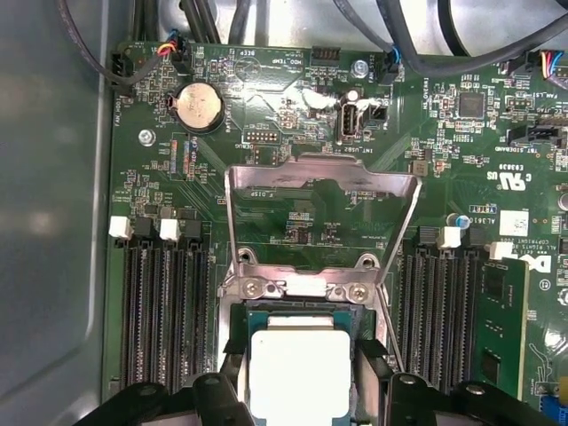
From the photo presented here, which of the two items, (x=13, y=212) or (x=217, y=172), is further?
(x=217, y=172)

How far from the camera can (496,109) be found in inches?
6.34

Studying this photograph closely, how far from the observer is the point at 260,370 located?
5.67 inches

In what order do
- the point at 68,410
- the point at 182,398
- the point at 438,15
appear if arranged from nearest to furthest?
the point at 182,398
the point at 68,410
the point at 438,15

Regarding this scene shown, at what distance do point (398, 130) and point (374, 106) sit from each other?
17mm

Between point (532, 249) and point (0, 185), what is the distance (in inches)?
8.21

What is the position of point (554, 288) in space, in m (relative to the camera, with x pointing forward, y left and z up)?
(0.161, -0.126, -0.033)

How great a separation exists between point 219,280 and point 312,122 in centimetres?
8.4

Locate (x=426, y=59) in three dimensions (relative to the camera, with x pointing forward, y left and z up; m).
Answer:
(0.159, -0.065, 0.072)

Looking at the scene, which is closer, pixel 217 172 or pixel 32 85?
pixel 32 85

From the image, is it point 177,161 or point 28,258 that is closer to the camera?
point 28,258

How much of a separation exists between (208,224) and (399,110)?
0.336 ft

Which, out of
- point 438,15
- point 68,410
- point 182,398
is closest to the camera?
point 182,398

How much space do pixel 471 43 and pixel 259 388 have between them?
0.628 feet

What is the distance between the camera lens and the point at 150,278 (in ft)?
0.517

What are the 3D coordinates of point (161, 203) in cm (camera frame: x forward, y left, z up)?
(16.1, 5.6, 0.6)

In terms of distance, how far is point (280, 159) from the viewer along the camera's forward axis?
16.1cm

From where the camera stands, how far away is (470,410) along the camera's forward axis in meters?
0.094

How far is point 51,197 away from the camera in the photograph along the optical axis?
0.407 feet

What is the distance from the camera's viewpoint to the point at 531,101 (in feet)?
0.528

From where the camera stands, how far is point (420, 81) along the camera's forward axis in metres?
0.161

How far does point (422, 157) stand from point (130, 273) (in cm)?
14.3

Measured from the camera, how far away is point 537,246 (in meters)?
0.161
